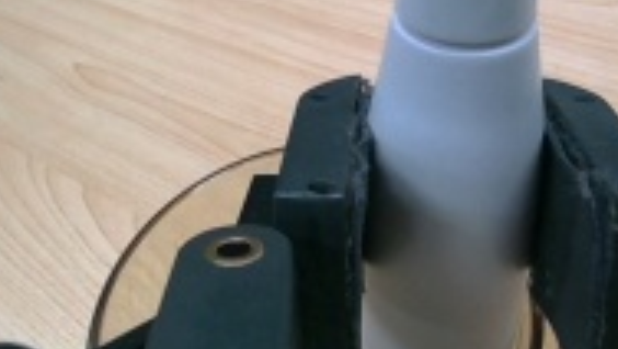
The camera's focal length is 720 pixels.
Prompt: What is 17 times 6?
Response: 17 times 6 is 102.

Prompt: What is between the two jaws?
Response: A smooth, pale grey-white tapered object

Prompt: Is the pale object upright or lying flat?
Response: Upright

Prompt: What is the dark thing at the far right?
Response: A black gripper jaw

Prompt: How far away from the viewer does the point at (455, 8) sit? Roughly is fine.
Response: Around 3 in.

